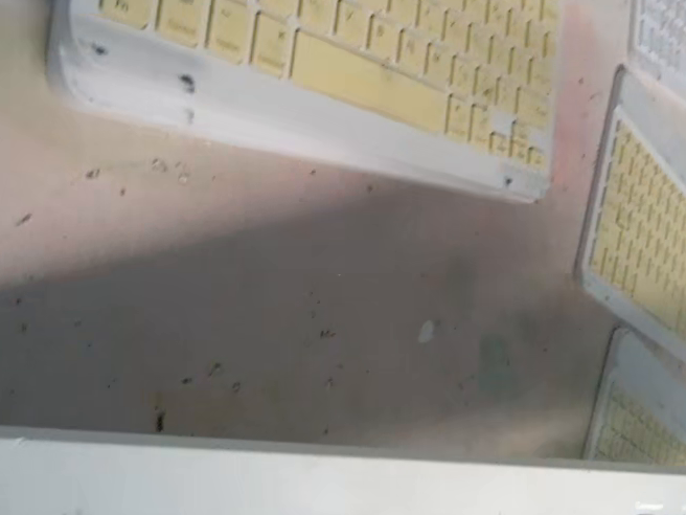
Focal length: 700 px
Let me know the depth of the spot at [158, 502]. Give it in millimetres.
approx. 189 mm

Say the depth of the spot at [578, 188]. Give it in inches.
approx. 16.4 in

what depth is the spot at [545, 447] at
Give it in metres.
approx. 0.412 m

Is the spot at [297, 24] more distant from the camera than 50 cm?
no

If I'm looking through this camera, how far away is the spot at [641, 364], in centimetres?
approx. 48.0 cm

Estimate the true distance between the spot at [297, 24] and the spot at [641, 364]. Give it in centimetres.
approx. 35.6 cm

